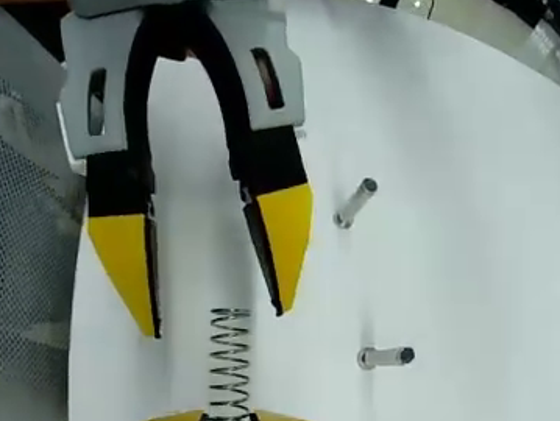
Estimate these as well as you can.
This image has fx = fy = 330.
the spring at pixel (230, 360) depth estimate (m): 0.203
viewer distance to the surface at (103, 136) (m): 0.097
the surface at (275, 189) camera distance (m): 0.112
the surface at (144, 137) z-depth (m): 0.110
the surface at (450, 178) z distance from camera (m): 0.316
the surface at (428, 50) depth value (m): 0.430
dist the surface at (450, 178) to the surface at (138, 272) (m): 0.317
